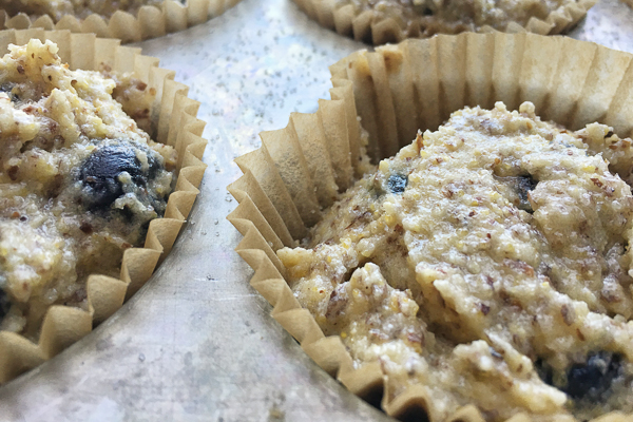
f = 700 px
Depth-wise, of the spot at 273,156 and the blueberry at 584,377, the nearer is the blueberry at 584,377.
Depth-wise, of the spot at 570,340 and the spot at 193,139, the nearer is the spot at 570,340.
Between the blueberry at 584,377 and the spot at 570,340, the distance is 6 millimeters.
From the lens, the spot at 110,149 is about 122 millimeters away.
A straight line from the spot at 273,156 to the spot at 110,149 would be 32 millimeters long.
